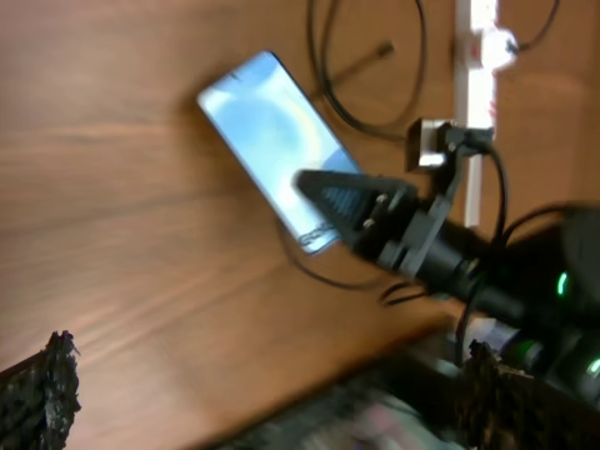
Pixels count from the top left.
<question>I need to know which of the surface at [133, 328] and the surface at [34, 65] is farther from the camera.</question>
<answer>The surface at [133, 328].</answer>
<question>How far from the surface at [34, 65] is the surface at [479, 191]? I need it in inches.</question>
<answer>Somewhere around 24 inches.</answer>
<question>How much more remote from the camera is the surface at [199, 380] than the surface at [314, 185]? I need it in inches.</question>
<answer>I'd say 5 inches.</answer>
<question>The surface at [571, 389] is less than 5.7 inches from camera, true?</question>
<answer>nope</answer>
<question>How far from the camera would you say the surface at [479, 191] is? I need it in inches.</question>
<answer>26 inches, roughly.</answer>
<question>If I'm looking through this camera, how far away is the surface at [33, 196]? I need it in inches.</question>
<answer>Approximately 13 inches.</answer>
